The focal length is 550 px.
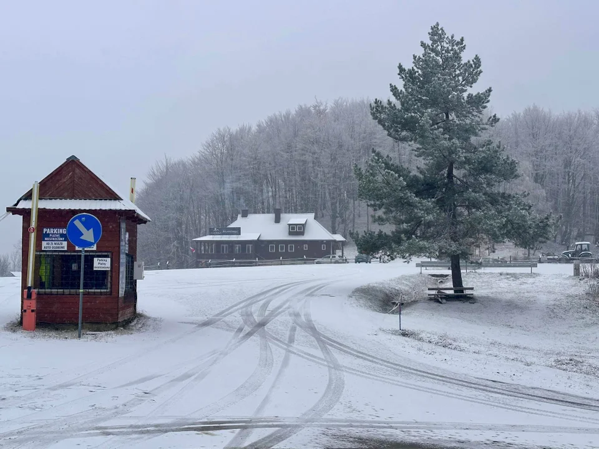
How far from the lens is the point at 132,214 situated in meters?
16.4

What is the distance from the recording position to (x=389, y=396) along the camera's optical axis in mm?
10852

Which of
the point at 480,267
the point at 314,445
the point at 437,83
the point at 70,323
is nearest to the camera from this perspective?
the point at 314,445

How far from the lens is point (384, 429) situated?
8.51 metres

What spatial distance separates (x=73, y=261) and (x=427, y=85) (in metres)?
21.3

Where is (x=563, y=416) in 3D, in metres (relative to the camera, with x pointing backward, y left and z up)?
(-10.15, -4.82, -3.51)

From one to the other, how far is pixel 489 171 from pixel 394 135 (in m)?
5.60

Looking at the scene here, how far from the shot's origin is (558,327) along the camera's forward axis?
2631 centimetres

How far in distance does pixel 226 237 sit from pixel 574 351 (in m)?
58.1

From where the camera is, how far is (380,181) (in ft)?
95.3

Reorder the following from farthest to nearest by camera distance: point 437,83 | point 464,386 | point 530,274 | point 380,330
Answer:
point 530,274 > point 437,83 > point 380,330 > point 464,386

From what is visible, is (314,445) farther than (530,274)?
No

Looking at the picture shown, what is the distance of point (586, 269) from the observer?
122 ft

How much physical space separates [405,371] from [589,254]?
51.6 metres

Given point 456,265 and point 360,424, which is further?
point 456,265

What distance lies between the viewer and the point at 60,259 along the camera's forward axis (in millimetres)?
16406

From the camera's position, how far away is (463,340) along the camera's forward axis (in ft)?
67.1

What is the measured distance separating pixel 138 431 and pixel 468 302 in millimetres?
25714

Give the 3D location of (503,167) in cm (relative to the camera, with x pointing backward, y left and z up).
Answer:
(-2998, -1101, 309)

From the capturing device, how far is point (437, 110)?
3067cm

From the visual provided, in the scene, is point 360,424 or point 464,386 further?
point 464,386

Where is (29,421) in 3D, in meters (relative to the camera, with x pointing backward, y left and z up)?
(-7.89, 3.84, -2.81)

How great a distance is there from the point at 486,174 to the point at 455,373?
62.5ft
